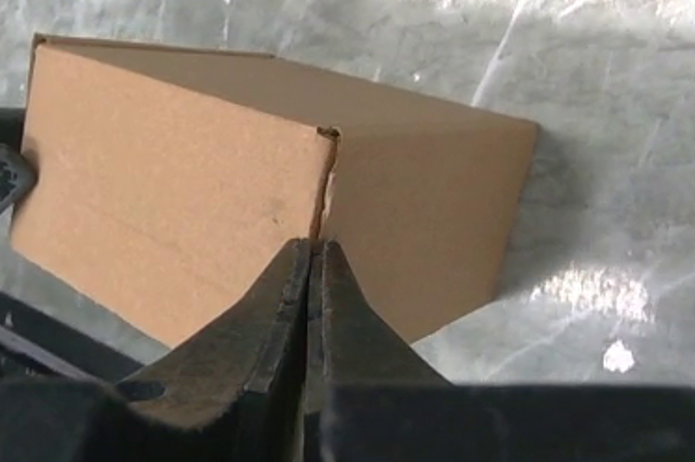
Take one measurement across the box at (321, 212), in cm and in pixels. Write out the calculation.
Real size ~ 13.7 cm
Edges: (40, 178), (508, 236)
Apparent size = sqrt((508 - 40)**2 + (236 - 178)**2) = 472 px
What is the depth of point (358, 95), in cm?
20.4
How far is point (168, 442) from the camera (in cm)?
4.3
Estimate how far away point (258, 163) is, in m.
0.154
